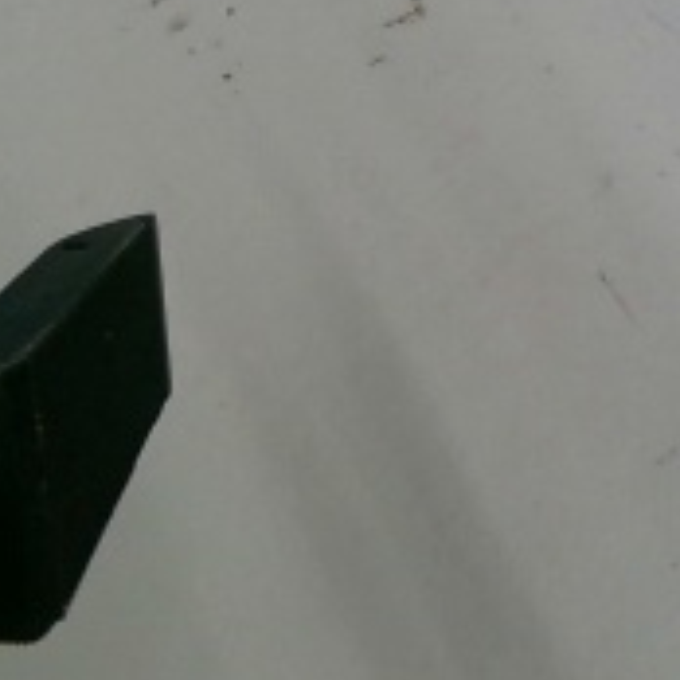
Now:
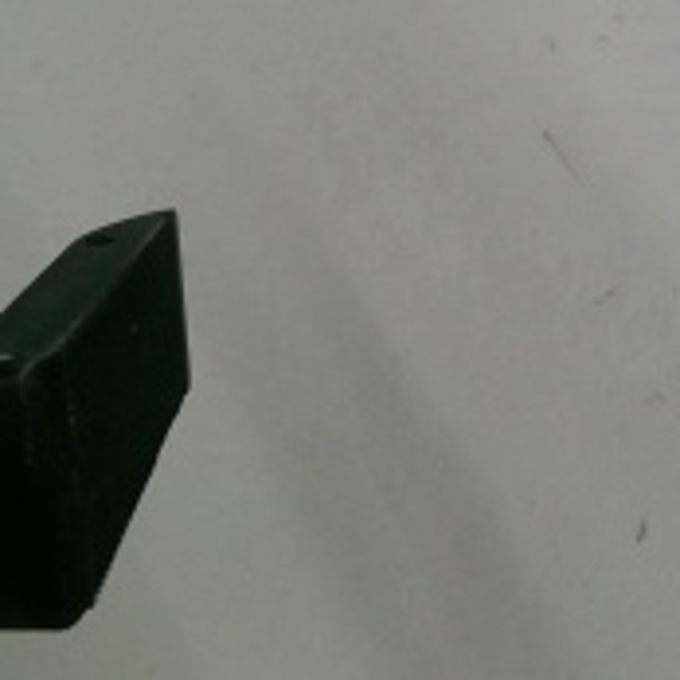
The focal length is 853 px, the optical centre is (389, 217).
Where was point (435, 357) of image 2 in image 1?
[480, 520]
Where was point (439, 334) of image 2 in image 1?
[484, 493]
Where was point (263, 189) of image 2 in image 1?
[303, 330]
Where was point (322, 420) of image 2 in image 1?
[356, 586]
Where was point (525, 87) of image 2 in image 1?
[580, 226]
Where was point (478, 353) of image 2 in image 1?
[527, 517]
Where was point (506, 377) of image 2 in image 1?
[556, 544]
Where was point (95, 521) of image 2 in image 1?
on the gripper
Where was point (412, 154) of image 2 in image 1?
[459, 295]
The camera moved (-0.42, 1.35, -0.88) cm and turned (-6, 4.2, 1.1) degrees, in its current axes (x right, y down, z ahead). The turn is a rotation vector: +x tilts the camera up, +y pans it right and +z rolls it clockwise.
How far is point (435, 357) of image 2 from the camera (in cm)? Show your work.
Same point in image 1: (480, 520)
Lens distortion: small
With the camera's turn undone = (480, 520) rotated by (6, -4.2, -1.1) degrees = (420, 420)
Disparity in y = 420 - 357 = 63 px
Pixels from centre = 420 - 217 = 203 px
Depth = (focal length * move down - pixels from centre * move ahead) / disparity = (853 * 1.35 - 203 * (-0.88)) / 63 = (1151.55 - (-178.64)) / 63 = 1330.19 / 63 = 21.1 cm
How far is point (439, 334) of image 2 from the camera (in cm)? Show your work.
Same point in image 1: (484, 493)
Lens distortion: small
With the camera's turn undone = (484, 493) rotated by (6, -4.2, -1.1) degrees = (424, 395)
Disparity in y = 395 - 334 = 61 px
Pixels from centre = 395 - 217 = 178 px
Depth = (focal length * move down - pixels from centre * move ahead) / disparity = (853 * 1.35 - 178 * (-0.88)) / 61 = (1151.55 - (-156.64)) / 61 = 1308.19 / 61 = 21.4 cm
